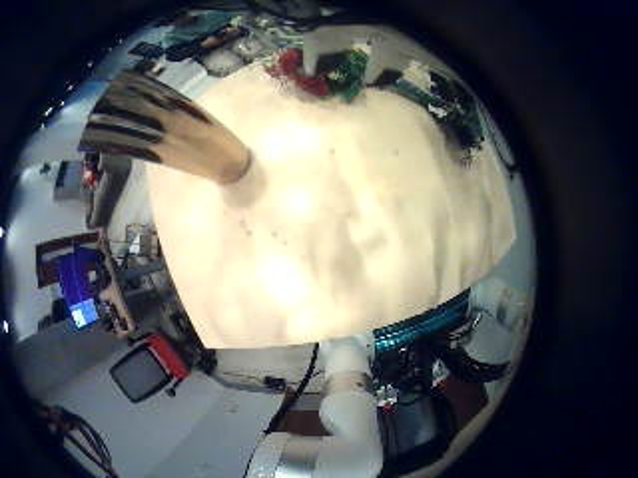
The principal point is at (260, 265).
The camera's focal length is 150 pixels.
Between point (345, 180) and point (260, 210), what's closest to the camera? Point (345, 180).
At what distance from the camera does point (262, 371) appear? 137.4cm.
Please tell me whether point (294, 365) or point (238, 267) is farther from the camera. Point (294, 365).
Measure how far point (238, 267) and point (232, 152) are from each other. 23.2cm.
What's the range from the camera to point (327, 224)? 24.7cm.
